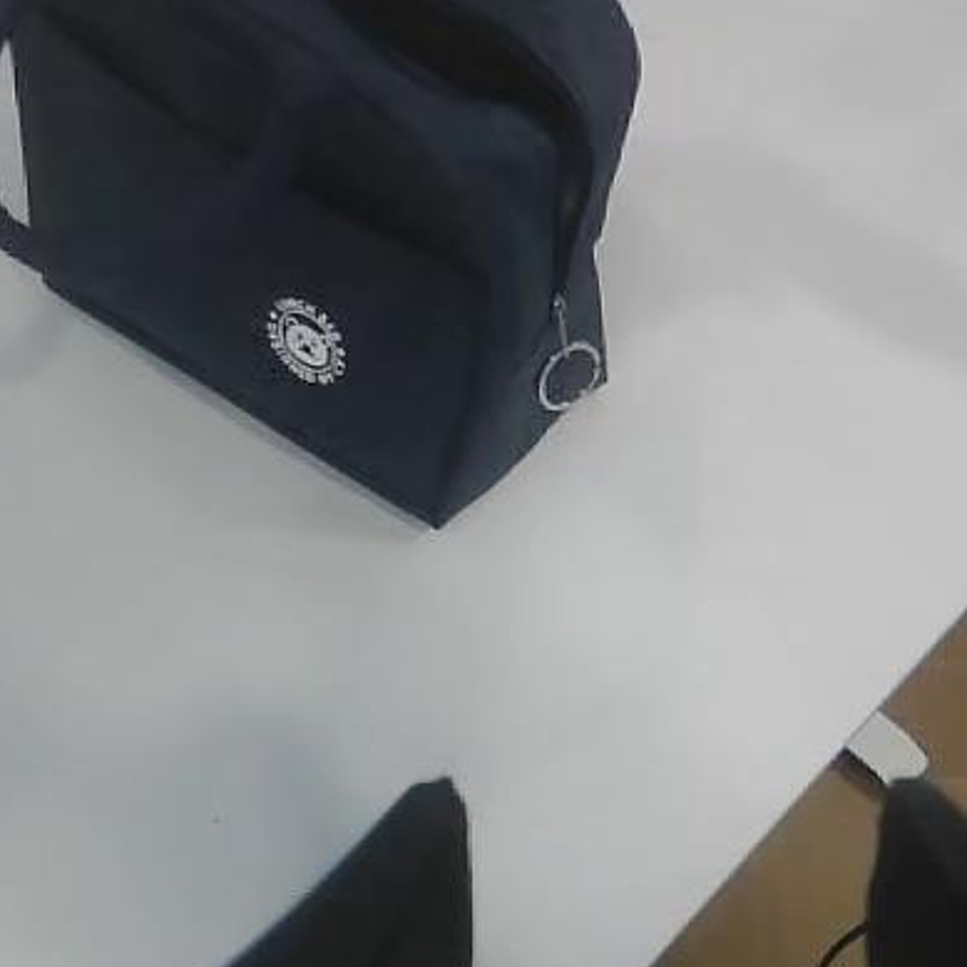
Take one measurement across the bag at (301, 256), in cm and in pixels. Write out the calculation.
Physical size ≈ 19.1 cm
Opposite edges: (16, 256), (592, 256)
Apparent size = 592 - 16 = 576 px
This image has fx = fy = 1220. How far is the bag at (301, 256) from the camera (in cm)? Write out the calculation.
Distance = focal length × physical size / apparent size = 1220 × 19.1 / 576 = 40.5 cm
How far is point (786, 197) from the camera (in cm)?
64.8
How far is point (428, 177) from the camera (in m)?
0.38
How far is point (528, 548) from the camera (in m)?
0.49
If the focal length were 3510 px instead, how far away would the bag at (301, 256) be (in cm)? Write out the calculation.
Distance = focal length × physical size / apparent size = 3510 × 19.1 / 576 = 116.4 cm
